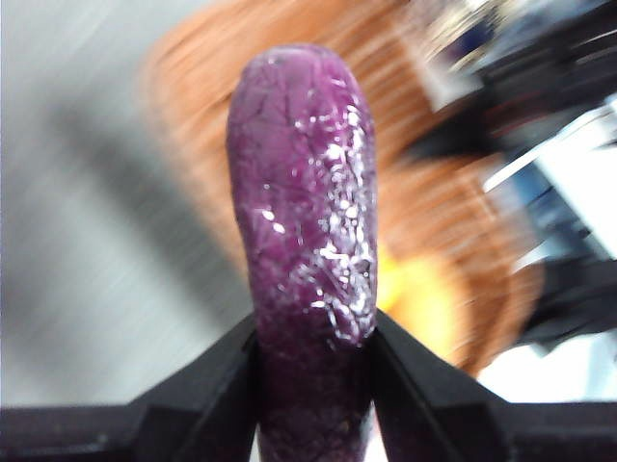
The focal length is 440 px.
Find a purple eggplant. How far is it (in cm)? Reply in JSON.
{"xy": [301, 139], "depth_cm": 8.8}
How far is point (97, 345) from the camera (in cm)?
29.1
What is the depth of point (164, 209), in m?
0.35
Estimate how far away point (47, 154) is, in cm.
31.5
